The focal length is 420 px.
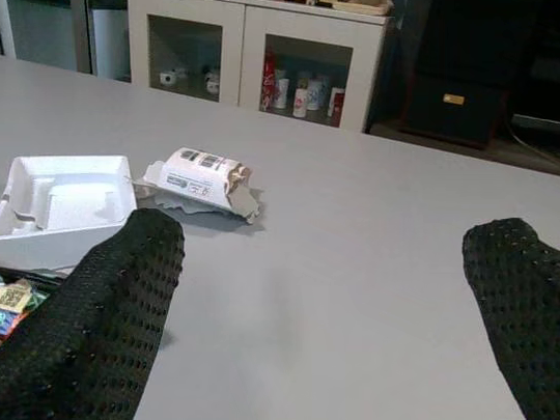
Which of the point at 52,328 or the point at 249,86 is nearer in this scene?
the point at 52,328

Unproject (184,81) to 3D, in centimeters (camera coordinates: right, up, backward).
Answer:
(-30.1, 40.3, -130.6)

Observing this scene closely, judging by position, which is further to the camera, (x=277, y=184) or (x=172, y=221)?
(x=277, y=184)

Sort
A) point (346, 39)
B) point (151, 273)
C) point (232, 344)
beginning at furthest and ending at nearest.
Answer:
point (346, 39) > point (232, 344) > point (151, 273)

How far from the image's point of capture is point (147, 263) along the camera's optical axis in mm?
77

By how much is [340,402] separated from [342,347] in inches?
1.66

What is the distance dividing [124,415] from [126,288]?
2.3 centimetres

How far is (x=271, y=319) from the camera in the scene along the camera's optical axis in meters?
0.29

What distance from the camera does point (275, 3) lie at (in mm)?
1023

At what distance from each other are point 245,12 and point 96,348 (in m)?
1.12

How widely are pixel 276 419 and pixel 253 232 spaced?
191 mm

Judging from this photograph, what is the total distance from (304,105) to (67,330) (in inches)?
44.74

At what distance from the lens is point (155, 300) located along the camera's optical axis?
8.3 centimetres

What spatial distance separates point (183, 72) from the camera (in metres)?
1.31

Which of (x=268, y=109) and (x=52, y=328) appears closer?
(x=52, y=328)

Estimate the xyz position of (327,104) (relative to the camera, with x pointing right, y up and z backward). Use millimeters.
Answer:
(135, 303, -1187)

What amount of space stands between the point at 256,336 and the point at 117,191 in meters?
0.23

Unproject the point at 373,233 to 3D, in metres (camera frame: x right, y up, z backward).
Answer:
(0.093, -0.024, -0.410)

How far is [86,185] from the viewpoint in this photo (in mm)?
421

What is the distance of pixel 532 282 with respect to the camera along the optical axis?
0.07m

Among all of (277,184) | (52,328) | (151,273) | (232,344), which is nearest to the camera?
(52,328)

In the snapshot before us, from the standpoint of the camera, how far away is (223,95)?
3.797ft

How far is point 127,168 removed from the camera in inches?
16.28
